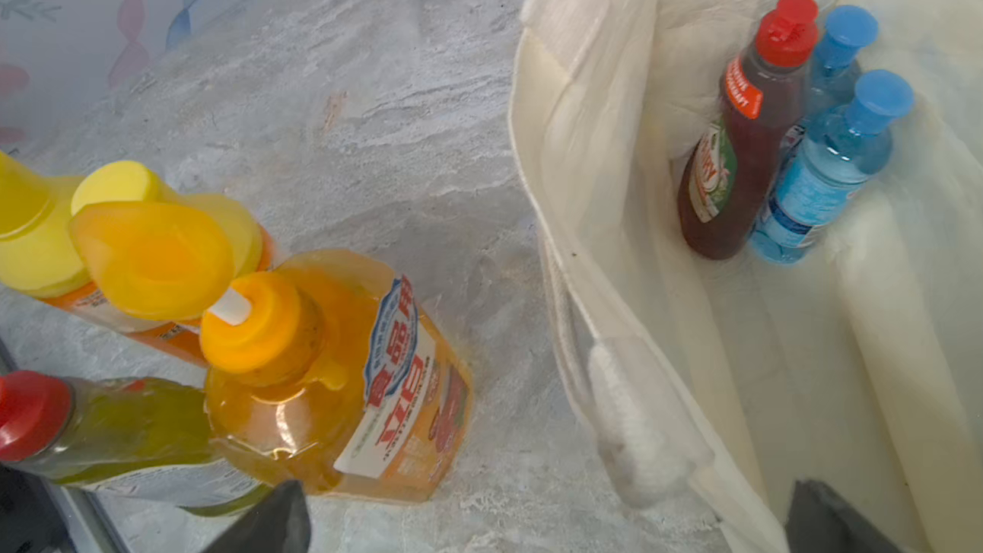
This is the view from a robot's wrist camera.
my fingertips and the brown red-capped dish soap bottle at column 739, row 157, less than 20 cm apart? No.
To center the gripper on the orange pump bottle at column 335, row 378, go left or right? Left.
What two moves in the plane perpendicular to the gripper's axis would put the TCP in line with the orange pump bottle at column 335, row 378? 8.6 cm left, 5.0 cm down.
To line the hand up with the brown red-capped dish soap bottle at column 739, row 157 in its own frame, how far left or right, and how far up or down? 11.1 cm right, 2.5 cm down.
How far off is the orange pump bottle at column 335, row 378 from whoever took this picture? 19.4 cm.
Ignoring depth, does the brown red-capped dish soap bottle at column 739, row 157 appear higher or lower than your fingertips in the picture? Higher.
